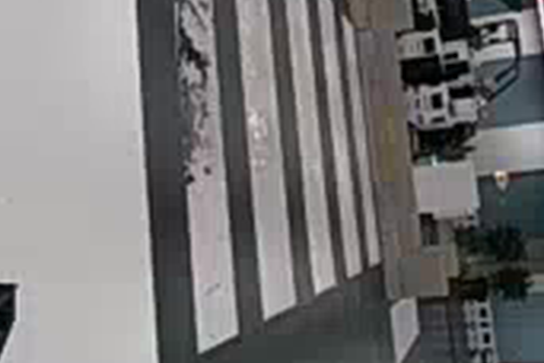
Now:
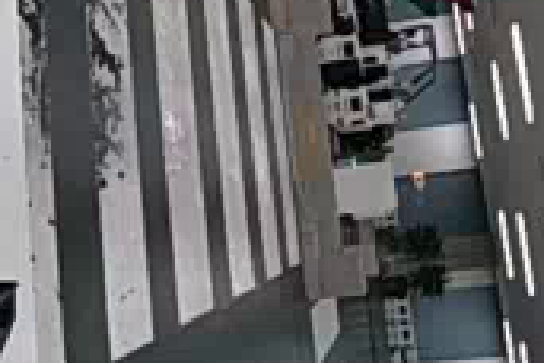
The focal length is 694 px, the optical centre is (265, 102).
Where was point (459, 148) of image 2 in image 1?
out of view
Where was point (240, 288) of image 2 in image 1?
[321, 285]
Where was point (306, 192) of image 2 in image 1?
[386, 191]
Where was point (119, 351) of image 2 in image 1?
[205, 345]
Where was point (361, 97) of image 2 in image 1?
[441, 94]
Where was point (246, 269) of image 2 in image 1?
[327, 266]
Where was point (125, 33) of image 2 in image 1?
[211, 30]
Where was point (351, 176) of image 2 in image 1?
[431, 175]
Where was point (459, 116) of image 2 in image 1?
out of view
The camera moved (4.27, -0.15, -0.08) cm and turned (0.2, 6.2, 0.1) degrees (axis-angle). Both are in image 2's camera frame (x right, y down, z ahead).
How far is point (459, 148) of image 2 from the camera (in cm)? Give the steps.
Match in image 1: out of view, so can't triangulate
Estimated depth ≈ 1299.8 cm
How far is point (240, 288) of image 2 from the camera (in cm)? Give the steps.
Match in image 1: (321, 285)
Lens distortion: small
Without the rotation = (321, 285) rotated by (-0.2, -6.2, -0.1) degrees = (246, 287)
Parallax in x = 246 - 240 = 6 px, too small to triangulate
Estimated depth ≈ 421.6 cm
